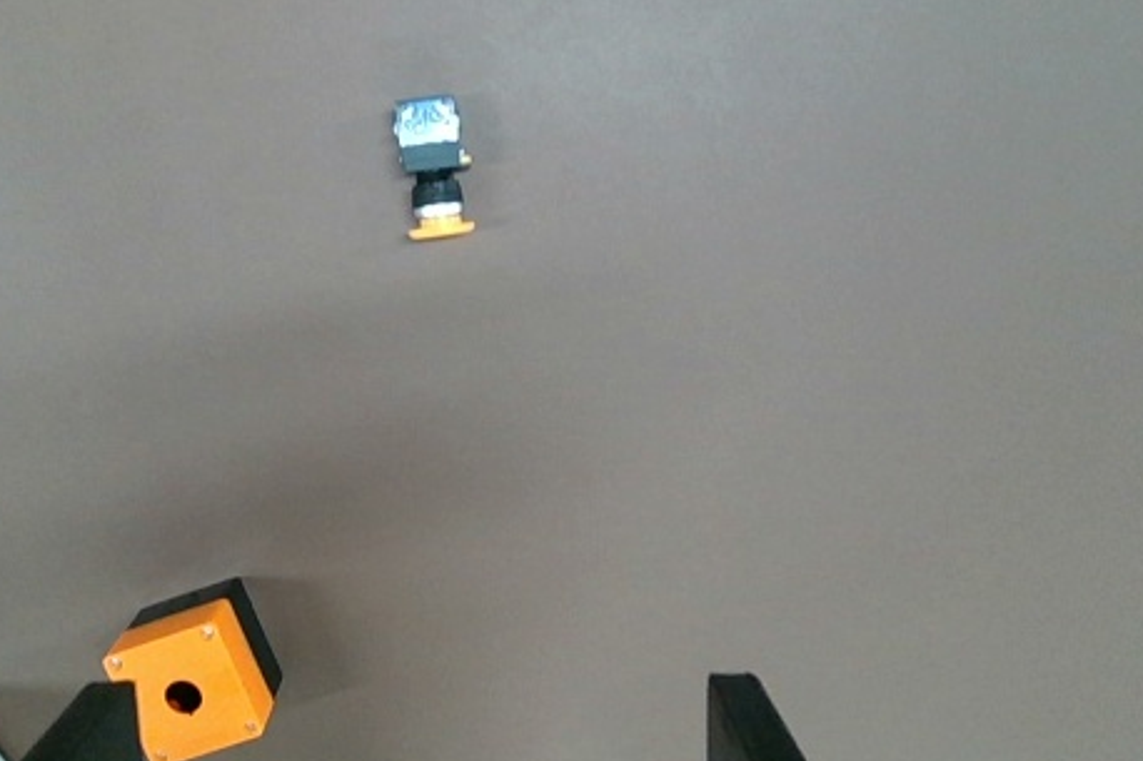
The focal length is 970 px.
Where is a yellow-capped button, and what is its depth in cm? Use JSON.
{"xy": [430, 163], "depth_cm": 53.6}
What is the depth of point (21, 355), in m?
0.584
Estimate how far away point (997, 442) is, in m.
0.596
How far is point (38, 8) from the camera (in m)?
0.544
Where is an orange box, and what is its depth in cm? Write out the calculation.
Location: (195, 679)
Opposite edges: (167, 612), (219, 753)
Size in pixels = sqrt((219 - 167)^2 + (753 - 612)^2) = 150 px
Physical size: about 8.8 cm
Distance from the camera = focal length * physical size / size in pixels = 970 * 8.8 / 150 = 56.9 cm
